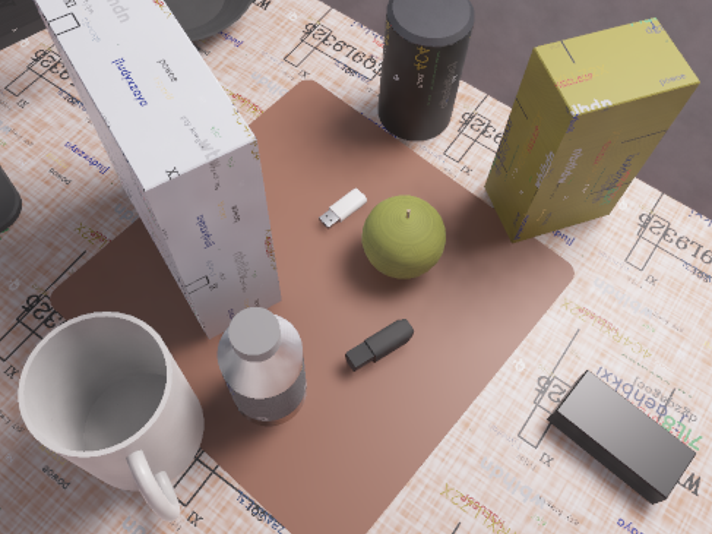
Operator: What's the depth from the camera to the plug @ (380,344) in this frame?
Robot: About 0.519m
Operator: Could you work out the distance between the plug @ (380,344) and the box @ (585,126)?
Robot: About 0.205m
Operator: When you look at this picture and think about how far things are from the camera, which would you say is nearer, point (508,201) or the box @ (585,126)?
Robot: The box @ (585,126)
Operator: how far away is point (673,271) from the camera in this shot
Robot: About 0.577m
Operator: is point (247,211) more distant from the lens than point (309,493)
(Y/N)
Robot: N
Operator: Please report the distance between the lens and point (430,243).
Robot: About 0.523m
